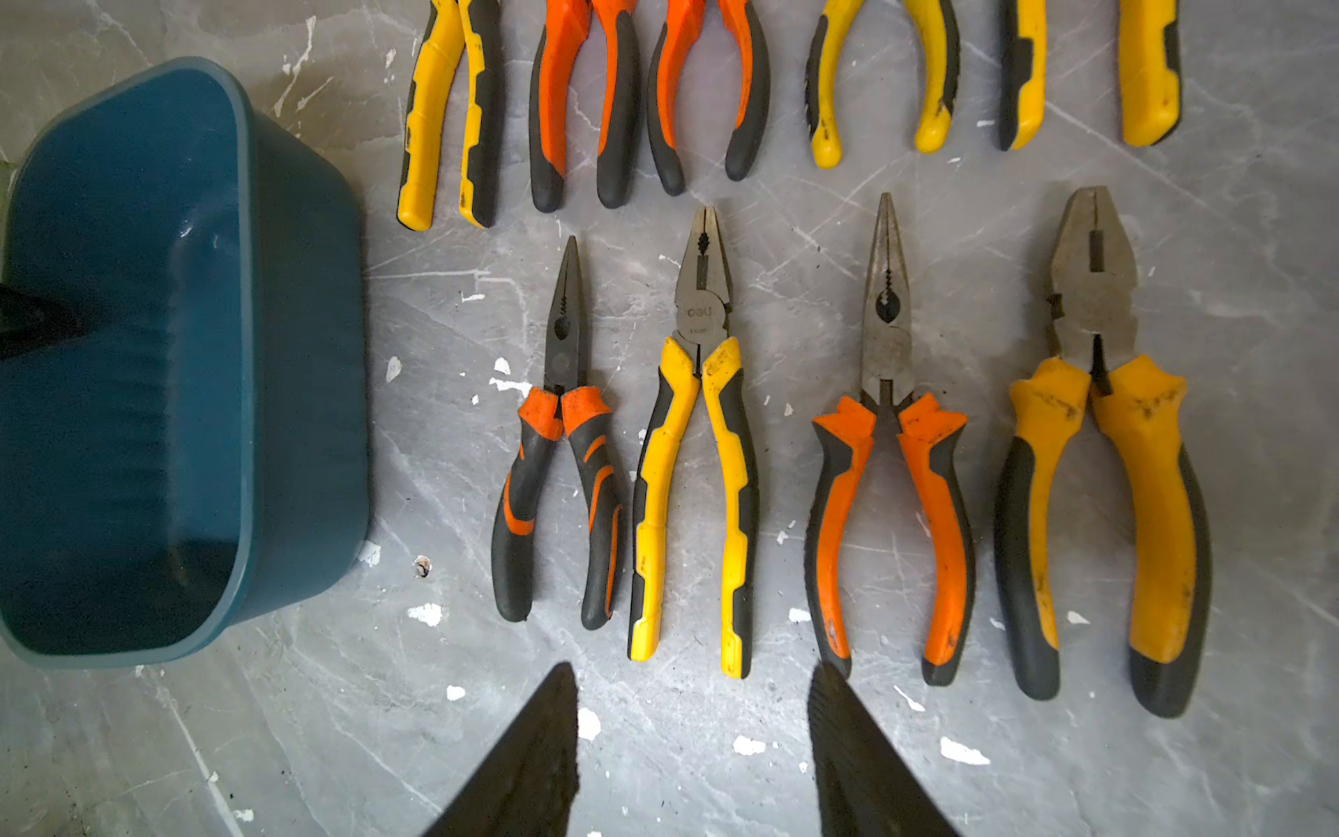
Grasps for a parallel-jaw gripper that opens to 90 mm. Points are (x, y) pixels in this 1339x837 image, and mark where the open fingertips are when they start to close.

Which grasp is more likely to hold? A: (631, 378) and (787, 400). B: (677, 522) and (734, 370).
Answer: A

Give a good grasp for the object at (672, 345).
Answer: [[626, 430], [782, 437]]

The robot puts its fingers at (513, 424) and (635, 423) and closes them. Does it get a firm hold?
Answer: Yes

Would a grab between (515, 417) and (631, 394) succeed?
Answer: Yes

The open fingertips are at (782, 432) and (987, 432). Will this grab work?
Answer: Yes

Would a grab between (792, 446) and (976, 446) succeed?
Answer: Yes

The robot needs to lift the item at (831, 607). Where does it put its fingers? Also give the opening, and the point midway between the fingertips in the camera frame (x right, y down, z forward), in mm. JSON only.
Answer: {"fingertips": [[783, 430], [985, 430]], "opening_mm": 73, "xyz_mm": [77, 3, 184]}

